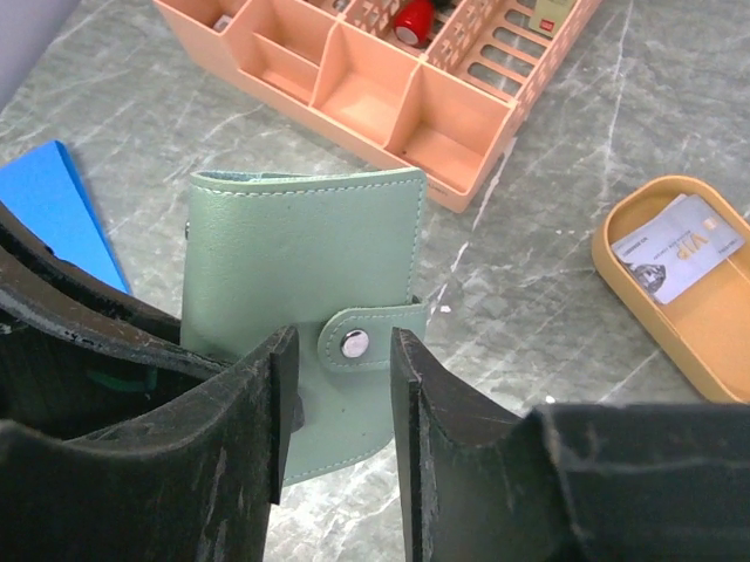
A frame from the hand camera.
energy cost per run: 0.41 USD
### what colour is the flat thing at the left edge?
It's bright blue.

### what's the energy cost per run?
0.41 USD

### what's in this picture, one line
A black gripper at a green stitched wallet-like item, with a compartmented organiser and a tray holding a card on a grey marbled surface.

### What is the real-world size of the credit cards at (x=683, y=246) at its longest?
3.4 inches

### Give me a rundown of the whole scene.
A black gripper is at a green wallet-like item with stitched edges and a snap-fastened strap, above a grey marbled surface. Behind it is a salmon-coloured organiser with compartments and a few small items in it, and to the right is a tan tray with a card marked VIP. Part of a flat blue item shows at the left.

